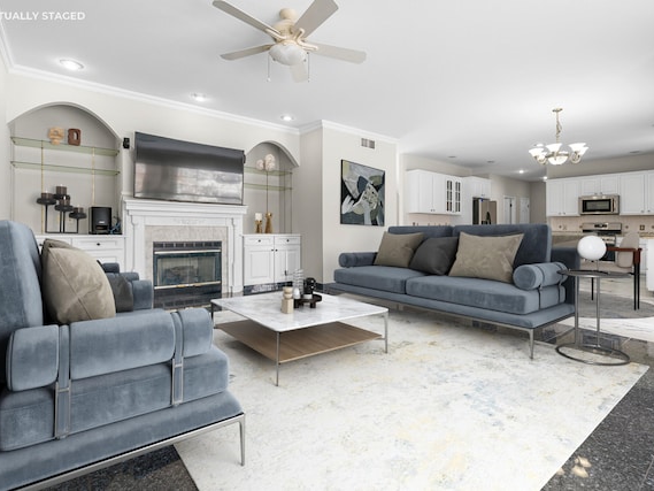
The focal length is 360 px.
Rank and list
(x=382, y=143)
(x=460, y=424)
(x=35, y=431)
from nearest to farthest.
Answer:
(x=35, y=431)
(x=460, y=424)
(x=382, y=143)

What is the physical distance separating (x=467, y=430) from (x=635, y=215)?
8.87 meters

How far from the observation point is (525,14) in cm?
285

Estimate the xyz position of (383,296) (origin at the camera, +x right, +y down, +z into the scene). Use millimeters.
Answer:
(623, 556, 3896)

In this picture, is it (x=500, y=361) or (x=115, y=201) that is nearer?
(x=500, y=361)

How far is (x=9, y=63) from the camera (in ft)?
12.2

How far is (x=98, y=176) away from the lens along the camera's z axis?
4737 mm

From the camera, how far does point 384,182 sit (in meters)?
6.54

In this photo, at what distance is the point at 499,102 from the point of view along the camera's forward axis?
4.81 meters

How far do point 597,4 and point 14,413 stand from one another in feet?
13.6

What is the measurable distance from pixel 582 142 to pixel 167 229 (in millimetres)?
7538

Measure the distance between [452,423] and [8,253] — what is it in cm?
194

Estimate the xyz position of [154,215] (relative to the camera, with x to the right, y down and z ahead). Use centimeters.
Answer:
(-225, -39, 471)

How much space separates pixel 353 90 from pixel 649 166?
24.7ft

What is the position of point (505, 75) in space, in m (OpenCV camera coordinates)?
(2.01, -1.91, 3.96)

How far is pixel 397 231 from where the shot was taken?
506 cm

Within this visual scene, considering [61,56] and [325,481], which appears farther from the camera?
[61,56]

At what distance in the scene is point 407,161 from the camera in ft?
26.3

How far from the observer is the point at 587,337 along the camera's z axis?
3.15 meters

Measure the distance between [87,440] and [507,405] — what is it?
76.6 inches

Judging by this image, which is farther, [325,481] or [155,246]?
[155,246]

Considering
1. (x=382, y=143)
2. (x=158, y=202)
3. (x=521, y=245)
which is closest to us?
(x=521, y=245)

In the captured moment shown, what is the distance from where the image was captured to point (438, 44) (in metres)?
3.33
